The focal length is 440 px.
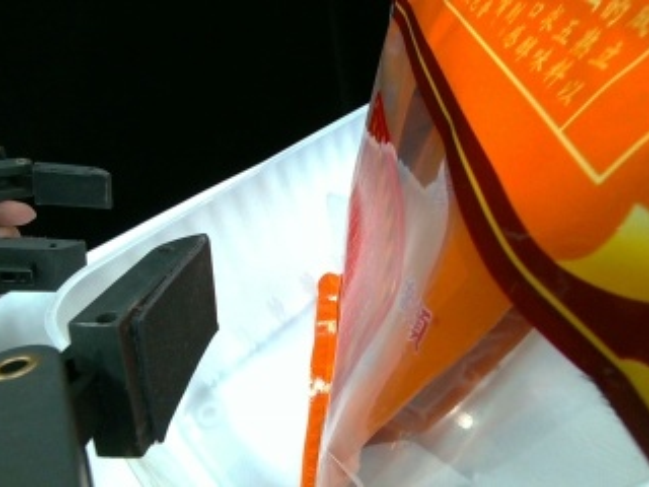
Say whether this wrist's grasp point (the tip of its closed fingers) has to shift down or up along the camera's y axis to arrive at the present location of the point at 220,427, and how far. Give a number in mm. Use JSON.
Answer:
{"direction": "down", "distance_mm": 85}

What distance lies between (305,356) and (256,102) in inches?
41.00

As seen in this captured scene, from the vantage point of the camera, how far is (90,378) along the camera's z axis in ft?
0.225

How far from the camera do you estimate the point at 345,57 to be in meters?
1.312

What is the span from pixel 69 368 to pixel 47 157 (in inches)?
39.45

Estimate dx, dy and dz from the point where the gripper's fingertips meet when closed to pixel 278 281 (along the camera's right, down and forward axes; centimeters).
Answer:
(-3.9, 1.5, 14.5)

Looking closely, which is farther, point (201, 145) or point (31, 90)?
point (201, 145)

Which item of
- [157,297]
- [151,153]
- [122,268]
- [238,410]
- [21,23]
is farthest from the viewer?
[151,153]

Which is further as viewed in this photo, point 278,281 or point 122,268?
point 278,281

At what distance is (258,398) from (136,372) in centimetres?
16.5

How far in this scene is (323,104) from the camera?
133.3cm

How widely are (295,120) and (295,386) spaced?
3.742 feet

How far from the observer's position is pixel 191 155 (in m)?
1.103

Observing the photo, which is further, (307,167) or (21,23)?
(21,23)

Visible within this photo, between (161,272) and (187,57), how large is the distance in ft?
3.477

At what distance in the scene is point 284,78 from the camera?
120.5cm

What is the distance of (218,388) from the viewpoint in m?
0.238

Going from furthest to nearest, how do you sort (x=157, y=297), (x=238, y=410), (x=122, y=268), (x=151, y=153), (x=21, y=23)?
1. (x=151, y=153)
2. (x=21, y=23)
3. (x=238, y=410)
4. (x=122, y=268)
5. (x=157, y=297)

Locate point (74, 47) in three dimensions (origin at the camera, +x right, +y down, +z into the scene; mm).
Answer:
(-485, -380, 868)

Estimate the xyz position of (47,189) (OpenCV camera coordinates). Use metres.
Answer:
(-0.157, -0.031, 0.256)

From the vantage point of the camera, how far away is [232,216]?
230 mm

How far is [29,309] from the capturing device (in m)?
0.321

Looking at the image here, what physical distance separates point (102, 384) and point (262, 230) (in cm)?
17.4

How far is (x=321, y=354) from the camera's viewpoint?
0.233 meters

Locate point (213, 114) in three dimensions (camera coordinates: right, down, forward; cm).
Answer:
(-27.3, -32.0, 110.5)

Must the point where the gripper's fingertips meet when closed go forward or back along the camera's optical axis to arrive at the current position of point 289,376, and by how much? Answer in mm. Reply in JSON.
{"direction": "forward", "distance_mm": 123}

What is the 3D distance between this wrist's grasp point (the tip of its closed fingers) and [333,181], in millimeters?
153
